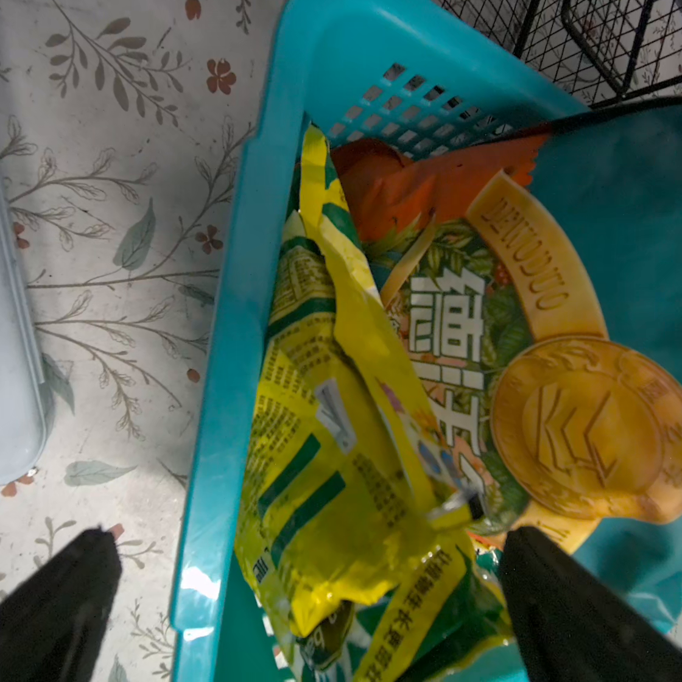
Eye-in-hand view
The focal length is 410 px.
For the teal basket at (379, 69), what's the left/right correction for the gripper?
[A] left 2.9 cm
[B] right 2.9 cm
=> B
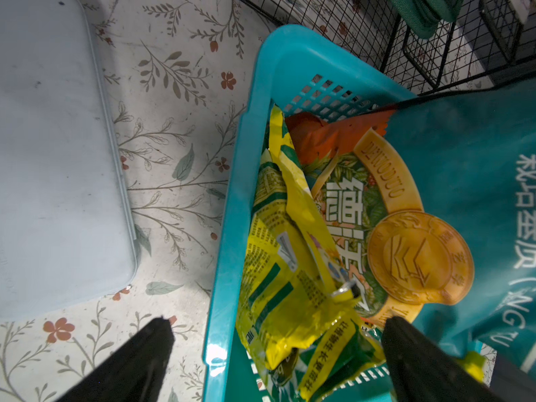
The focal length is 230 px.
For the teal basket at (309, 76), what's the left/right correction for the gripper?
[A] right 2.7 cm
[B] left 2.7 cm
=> A
